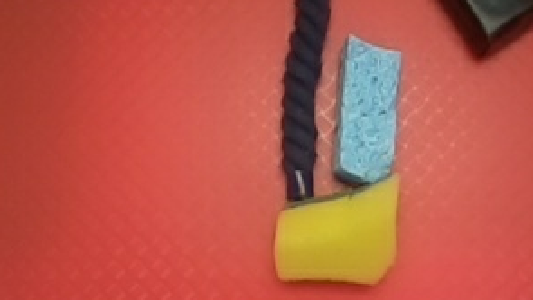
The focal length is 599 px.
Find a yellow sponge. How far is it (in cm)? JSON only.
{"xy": [337, 232], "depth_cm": 28.8}
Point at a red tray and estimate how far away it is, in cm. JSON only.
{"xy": [120, 102], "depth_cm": 30.3}
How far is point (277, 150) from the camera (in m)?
0.303
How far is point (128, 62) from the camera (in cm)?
30.5
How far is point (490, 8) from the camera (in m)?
0.292
